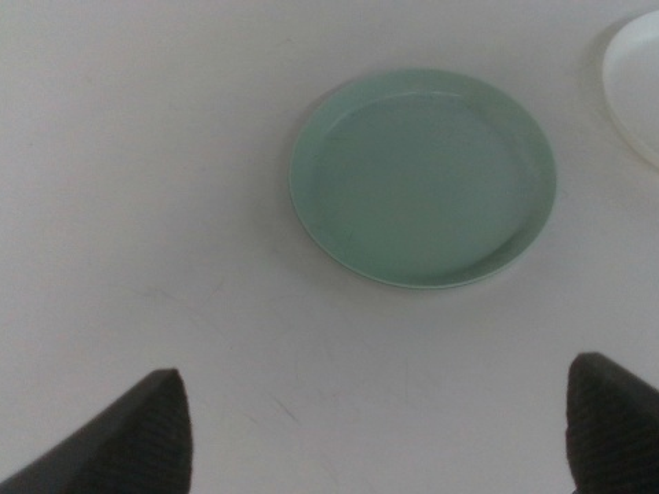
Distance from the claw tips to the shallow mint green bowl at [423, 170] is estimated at 358 millimetres.
